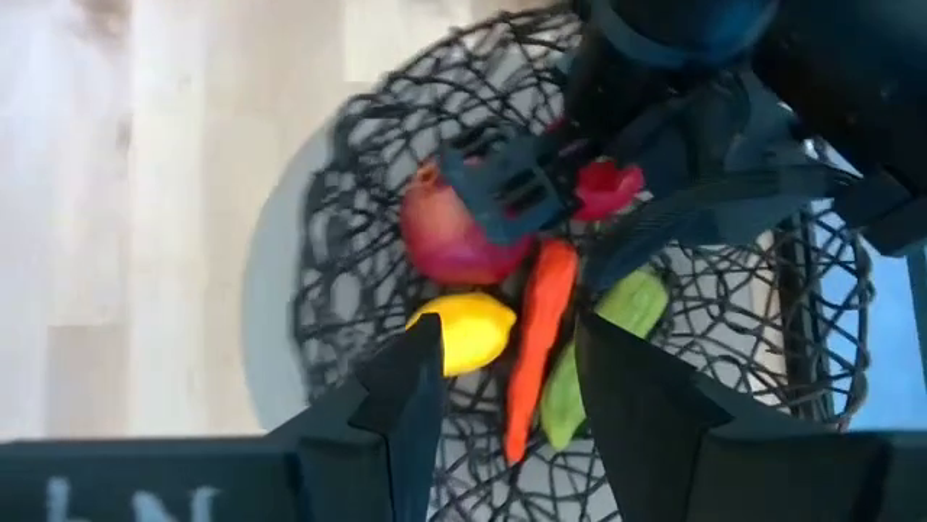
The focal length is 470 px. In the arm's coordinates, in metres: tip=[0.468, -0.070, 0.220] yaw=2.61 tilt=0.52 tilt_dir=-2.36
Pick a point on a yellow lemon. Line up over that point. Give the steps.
Yellow lemon: pixel (462, 332)
Going straight down, the gripper lands at: (432, 330)
Gap right in the image ≈ 0.012 m
Gap up in the image ≈ 0.000 m
Image right, in the arm's axes = (cos(yaw), sin(yaw)) = (cos(2.61), sin(2.61)) = (-0.862, 0.507)
Image up, in the arm's axes = (-sin(yaw), cos(yaw)) = (-0.507, -0.862)
Move = gap right * image right + gap up * image up = 0.012 * (-0.862, 0.507) + 0.000 * (-0.507, -0.862) = (-0.010, 0.006) m
Target = tip + move = (0.468, -0.070) + (-0.010, 0.006) = (0.458, -0.064) m
Length of the move = sqrt((-0.010)^2 + 0.006^2) = 0.012 m
Lined up before the move (within 0.02 m)? 0.012 < 0.02, so yes
